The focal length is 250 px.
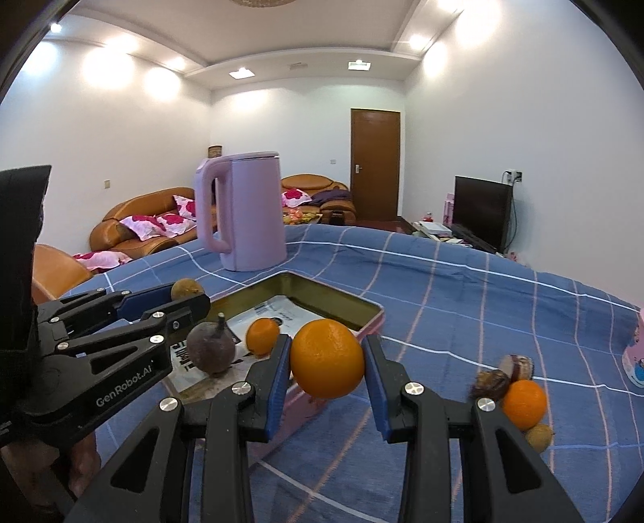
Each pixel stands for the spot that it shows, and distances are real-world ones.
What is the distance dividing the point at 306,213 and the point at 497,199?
6.535ft

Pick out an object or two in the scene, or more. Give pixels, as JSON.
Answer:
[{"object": "white walls", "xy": [121, 121]}, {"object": "pink cup", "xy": [637, 354]}]

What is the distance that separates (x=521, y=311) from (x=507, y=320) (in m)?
0.034

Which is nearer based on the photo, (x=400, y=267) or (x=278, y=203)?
(x=400, y=267)

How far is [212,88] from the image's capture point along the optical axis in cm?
331.6

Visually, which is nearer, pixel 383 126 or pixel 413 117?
pixel 413 117

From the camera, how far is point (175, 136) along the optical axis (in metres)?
2.790

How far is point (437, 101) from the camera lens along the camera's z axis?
2186 mm

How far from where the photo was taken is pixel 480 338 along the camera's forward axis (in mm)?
252

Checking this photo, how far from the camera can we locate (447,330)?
27.1cm

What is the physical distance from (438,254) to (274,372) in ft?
1.172

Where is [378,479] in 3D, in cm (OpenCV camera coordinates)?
(3.6, 13.4, 12.0)

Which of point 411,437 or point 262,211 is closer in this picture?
point 411,437

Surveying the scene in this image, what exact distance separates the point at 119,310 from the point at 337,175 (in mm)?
4314

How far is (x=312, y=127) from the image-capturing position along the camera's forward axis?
371.1 centimetres

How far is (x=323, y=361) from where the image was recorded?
0.326 feet

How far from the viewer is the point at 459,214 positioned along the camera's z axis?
1.806 meters

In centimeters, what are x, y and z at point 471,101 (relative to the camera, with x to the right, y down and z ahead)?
(131.4, -157.2, 149.3)
